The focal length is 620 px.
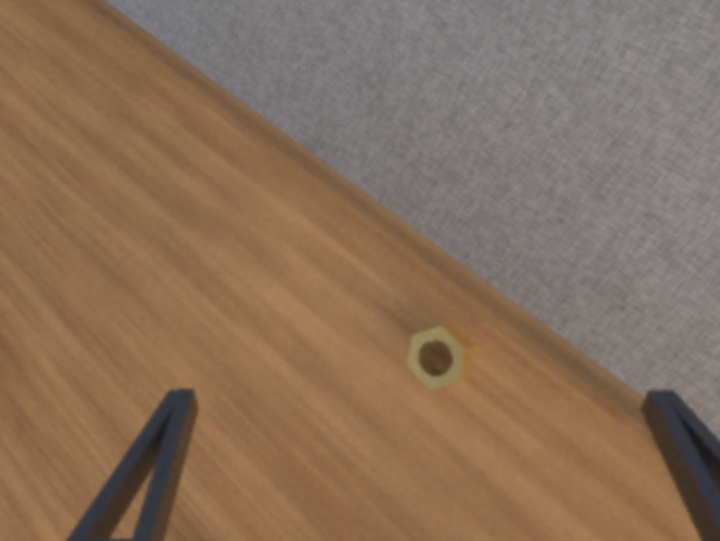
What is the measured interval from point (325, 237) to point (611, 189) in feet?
2.260

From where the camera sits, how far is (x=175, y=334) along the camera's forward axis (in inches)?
7.30

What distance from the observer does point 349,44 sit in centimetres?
95.4

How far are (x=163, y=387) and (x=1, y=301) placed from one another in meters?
0.089

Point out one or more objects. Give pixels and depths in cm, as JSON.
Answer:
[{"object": "nut", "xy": [425, 363], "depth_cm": 14.1}]

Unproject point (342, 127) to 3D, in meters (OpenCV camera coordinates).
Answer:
(-0.028, -0.215, 0.957)

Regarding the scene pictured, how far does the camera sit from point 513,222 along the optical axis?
2.701ft

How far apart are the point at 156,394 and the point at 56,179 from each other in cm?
8.4

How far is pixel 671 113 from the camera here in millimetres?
736

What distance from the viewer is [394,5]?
917 mm

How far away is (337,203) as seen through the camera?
0.519 ft

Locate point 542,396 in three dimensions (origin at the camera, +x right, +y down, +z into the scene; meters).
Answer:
(0.039, 0.027, 0.131)

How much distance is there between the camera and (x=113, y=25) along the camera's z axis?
0.667 feet

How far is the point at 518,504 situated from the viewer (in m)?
0.133

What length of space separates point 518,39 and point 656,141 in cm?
22.3
